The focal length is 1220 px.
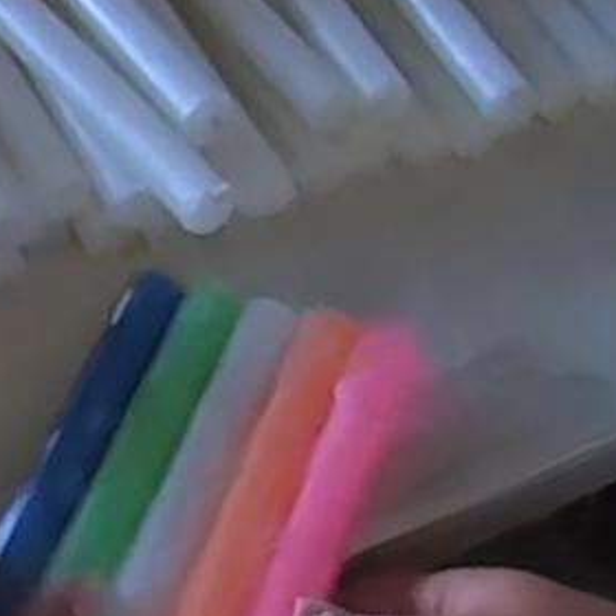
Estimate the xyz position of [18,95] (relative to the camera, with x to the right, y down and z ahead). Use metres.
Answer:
(-0.115, -0.084, 0.519)

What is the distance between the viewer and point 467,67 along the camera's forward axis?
516 mm

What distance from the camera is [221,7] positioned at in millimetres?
545

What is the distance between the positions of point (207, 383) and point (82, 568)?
83 mm

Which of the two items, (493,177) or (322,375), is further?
(493,177)

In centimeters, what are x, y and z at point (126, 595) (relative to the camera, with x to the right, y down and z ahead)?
(-5.9, 9.4, 39.7)

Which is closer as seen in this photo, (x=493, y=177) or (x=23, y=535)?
(x=23, y=535)

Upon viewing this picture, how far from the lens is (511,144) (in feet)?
1.747

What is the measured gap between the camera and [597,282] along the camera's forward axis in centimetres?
51.3

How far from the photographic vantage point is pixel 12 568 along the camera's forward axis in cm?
40.2

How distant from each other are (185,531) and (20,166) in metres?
0.170

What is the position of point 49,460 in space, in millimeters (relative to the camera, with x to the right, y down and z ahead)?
(-90, 54, 433)

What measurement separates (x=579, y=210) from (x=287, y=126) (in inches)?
5.10

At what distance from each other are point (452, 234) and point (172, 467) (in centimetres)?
16.6

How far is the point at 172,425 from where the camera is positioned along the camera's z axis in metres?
0.440

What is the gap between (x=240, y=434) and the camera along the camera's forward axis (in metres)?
0.433

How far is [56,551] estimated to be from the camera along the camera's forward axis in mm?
407

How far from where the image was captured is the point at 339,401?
0.433 metres

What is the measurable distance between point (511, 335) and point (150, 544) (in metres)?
0.180

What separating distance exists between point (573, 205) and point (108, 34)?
0.665 ft
